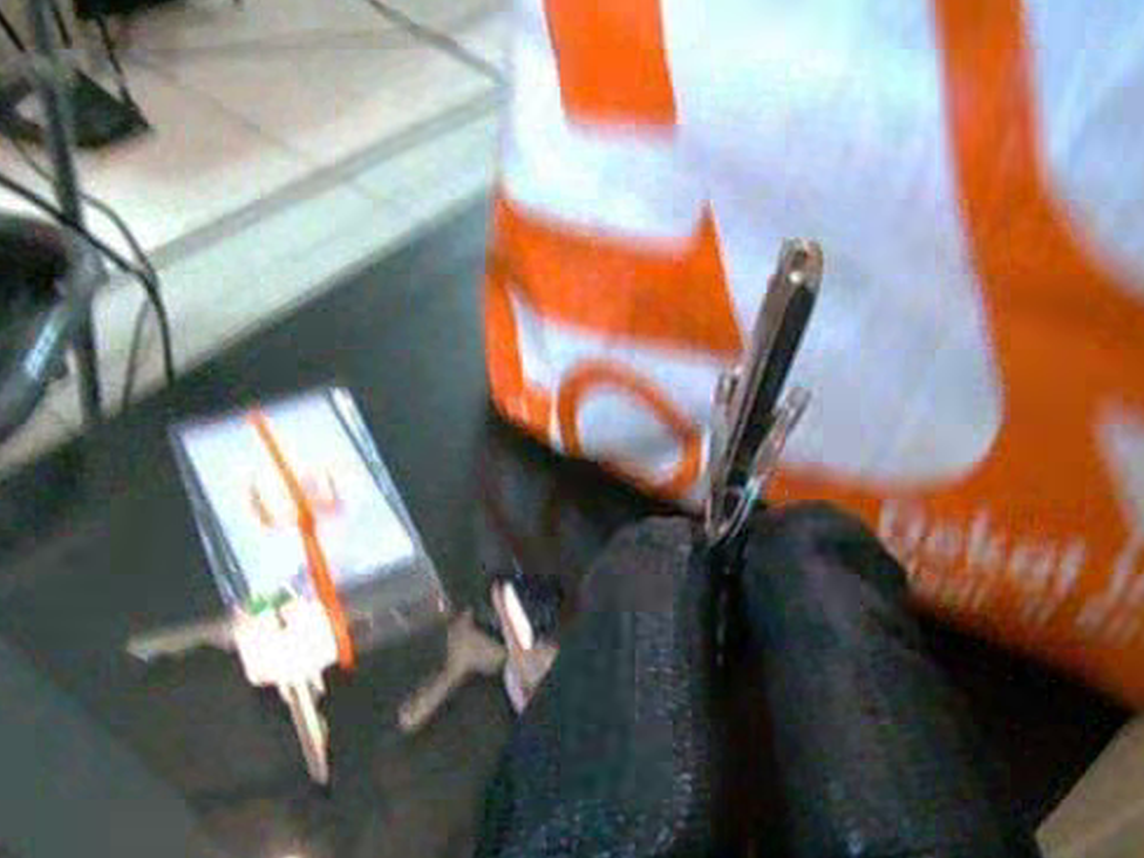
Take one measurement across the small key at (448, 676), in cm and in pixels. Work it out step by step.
Actual size ~ 3.8 cm
Edges: (402, 727), (486, 636)
Size in pixels = sqrt((486 - 402)**2 + (727 - 636)**2) = 124 px
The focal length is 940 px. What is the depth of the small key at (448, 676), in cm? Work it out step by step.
Depth = focal length * actual size / size in pixels = 940 * 3.8 / 124 = 28.8 cm
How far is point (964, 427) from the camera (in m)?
0.248
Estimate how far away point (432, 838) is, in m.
0.260
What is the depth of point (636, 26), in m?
0.248
